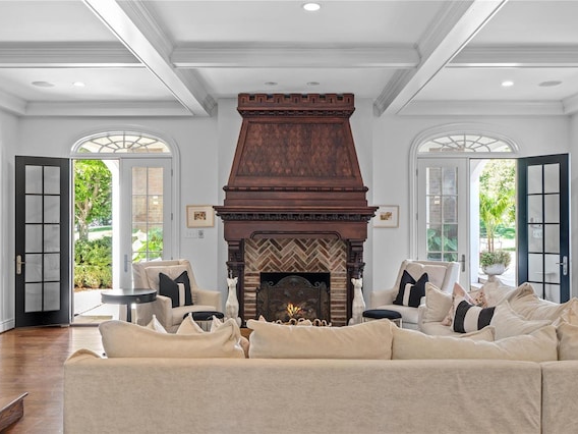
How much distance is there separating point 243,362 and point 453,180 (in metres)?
5.57

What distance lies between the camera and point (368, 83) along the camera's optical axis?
6.14 metres

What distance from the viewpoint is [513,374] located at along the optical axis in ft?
7.98

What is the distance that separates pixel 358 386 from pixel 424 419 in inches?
12.4

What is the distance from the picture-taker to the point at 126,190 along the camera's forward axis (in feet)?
24.3

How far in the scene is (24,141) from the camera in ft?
24.2

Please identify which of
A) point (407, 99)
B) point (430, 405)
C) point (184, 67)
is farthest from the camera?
point (407, 99)

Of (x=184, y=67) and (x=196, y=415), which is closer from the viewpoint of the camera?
(x=196, y=415)

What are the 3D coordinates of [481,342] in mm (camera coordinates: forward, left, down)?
(2588, -885, 576)

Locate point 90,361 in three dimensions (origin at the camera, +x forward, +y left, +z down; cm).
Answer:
(250, 88, 63)

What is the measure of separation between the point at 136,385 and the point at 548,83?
18.2 ft

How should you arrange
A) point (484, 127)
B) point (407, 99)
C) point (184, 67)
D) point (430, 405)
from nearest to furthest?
point (430, 405) < point (184, 67) < point (407, 99) < point (484, 127)

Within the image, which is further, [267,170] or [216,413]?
[267,170]

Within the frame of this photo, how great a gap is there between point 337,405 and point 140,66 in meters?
3.73

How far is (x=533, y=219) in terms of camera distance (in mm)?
7096

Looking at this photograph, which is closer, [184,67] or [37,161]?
[184,67]

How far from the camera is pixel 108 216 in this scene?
12113mm

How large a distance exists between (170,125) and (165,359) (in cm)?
526

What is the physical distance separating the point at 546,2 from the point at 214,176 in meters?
4.48

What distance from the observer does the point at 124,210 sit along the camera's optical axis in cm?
741

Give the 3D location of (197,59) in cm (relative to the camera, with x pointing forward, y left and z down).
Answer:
(492, 79, -136)

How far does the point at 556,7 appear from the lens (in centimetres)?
401

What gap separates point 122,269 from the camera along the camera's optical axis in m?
7.36
